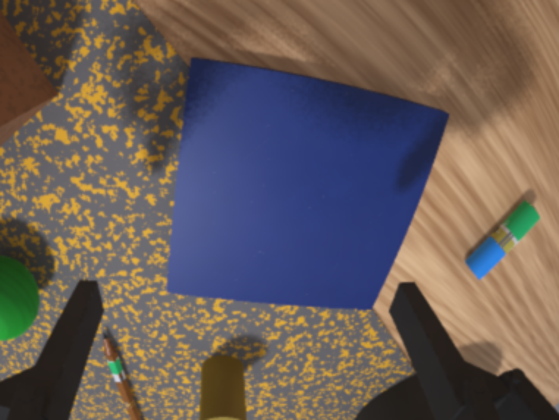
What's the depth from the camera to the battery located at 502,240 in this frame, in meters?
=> 0.181 m
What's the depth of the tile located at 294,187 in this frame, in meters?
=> 0.150 m
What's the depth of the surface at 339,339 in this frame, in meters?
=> 0.211 m
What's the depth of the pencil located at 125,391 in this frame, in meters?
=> 0.204 m
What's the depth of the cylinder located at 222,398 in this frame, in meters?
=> 0.178 m
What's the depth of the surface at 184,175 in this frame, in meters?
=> 0.141 m
